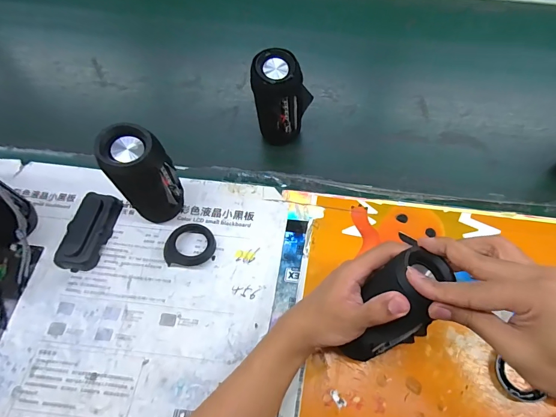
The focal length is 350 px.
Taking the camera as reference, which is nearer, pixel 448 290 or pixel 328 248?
pixel 448 290

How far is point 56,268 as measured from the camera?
49.9 centimetres

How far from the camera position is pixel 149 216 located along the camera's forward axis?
1.607 ft

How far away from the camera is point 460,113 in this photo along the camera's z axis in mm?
573

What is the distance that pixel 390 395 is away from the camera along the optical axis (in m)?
0.391

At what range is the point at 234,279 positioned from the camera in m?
0.468

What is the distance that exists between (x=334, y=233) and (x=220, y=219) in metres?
0.165

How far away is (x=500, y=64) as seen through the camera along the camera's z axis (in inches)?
25.06

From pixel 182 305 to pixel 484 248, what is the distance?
0.361m

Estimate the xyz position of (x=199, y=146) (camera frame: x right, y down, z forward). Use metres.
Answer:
(-0.120, -0.098, 0.566)

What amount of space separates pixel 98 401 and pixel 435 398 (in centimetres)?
38.6

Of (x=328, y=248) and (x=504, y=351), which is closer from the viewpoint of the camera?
(x=504, y=351)

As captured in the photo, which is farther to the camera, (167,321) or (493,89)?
(493,89)

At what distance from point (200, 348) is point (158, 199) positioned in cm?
19.1

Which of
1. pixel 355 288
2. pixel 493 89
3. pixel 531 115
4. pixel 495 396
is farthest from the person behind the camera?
pixel 493 89

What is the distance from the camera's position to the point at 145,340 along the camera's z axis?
0.448m

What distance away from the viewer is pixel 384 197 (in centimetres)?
49.6

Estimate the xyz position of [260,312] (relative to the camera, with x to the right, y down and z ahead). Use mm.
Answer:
(-20, 132, 447)

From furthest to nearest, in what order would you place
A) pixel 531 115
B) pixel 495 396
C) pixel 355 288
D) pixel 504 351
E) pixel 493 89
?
1. pixel 493 89
2. pixel 531 115
3. pixel 495 396
4. pixel 355 288
5. pixel 504 351

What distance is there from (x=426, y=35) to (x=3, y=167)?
2.580 feet

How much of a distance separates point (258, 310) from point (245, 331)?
0.095 ft

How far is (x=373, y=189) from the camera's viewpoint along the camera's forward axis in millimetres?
500

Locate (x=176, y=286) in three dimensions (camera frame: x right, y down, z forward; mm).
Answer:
(-129, 103, 476)
